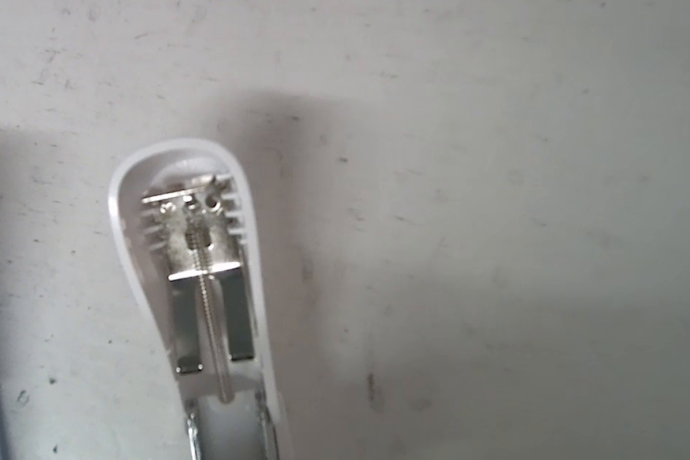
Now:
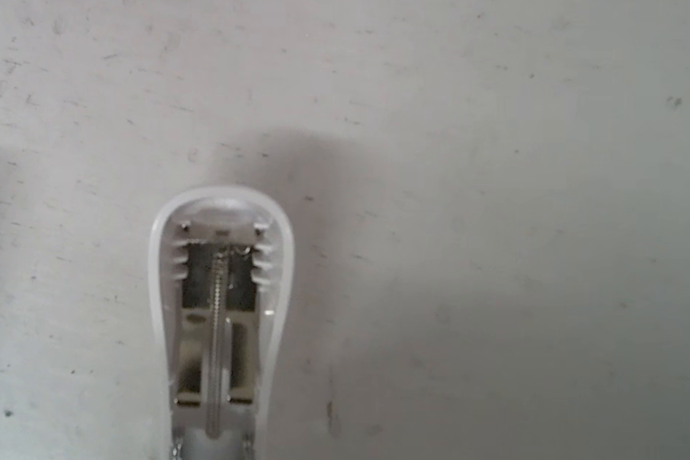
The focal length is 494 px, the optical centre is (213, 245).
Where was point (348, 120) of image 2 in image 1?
[385, 75]
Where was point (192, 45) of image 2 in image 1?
[219, 15]
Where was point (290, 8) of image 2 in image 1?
out of view
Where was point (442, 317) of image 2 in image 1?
[499, 281]
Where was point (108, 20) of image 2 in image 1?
[138, 1]
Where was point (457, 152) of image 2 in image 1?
[512, 98]
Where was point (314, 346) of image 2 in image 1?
[352, 314]
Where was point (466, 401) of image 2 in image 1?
[531, 374]
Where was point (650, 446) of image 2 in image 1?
out of view
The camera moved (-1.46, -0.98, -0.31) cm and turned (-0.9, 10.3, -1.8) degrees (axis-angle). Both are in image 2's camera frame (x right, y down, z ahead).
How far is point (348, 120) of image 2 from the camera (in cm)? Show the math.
Match in image 1: (385, 75)
Lens distortion: small, but non-square pixels can throw off triangulation
Depth by eye ≈ 13.2 cm
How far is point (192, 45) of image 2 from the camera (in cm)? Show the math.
Match in image 1: (219, 15)
Lens distortion: small, but non-square pixels can throw off triangulation
Depth by eye ≈ 13.4 cm
